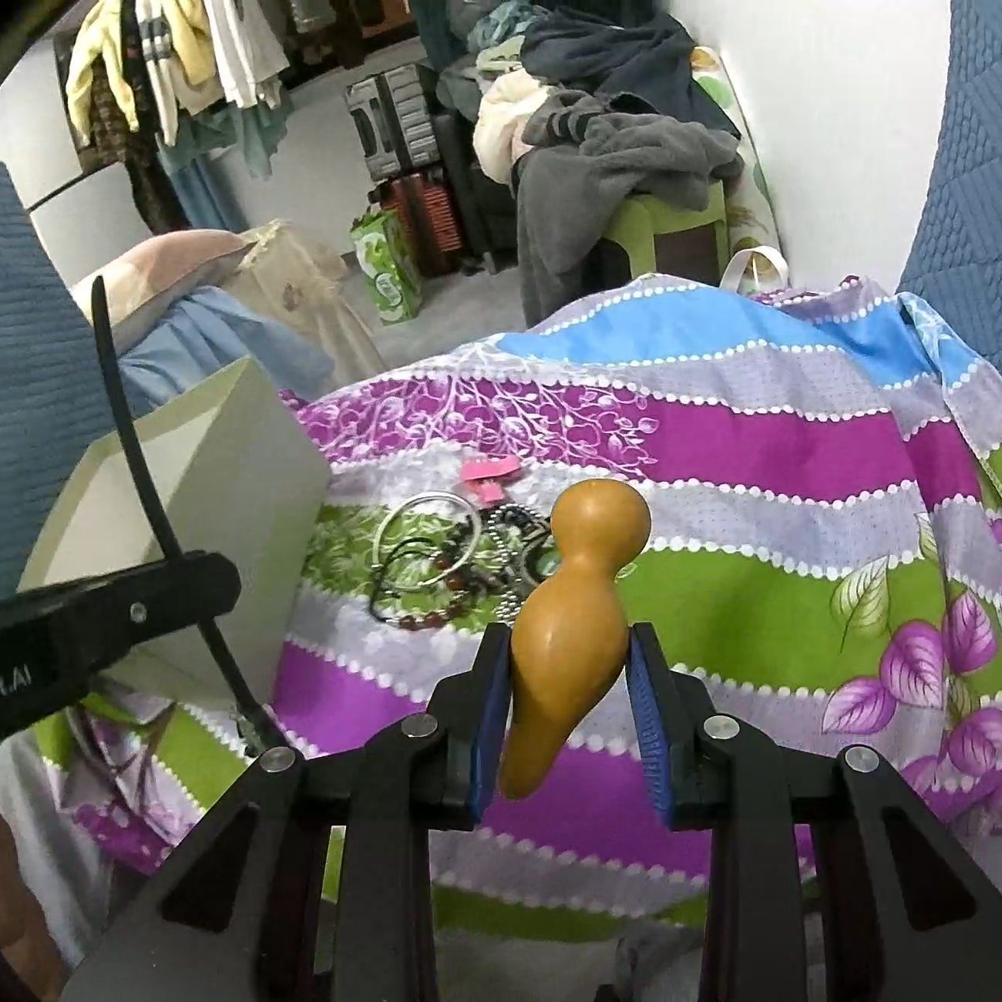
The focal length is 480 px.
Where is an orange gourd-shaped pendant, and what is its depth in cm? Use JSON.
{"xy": [569, 610], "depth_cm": 10.9}
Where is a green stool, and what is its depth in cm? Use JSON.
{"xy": [669, 224], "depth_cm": 58.1}
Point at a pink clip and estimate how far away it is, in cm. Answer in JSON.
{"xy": [488, 471], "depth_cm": 27.3}
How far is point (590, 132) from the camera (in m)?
0.517
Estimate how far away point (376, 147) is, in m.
1.114
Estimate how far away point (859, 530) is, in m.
0.220
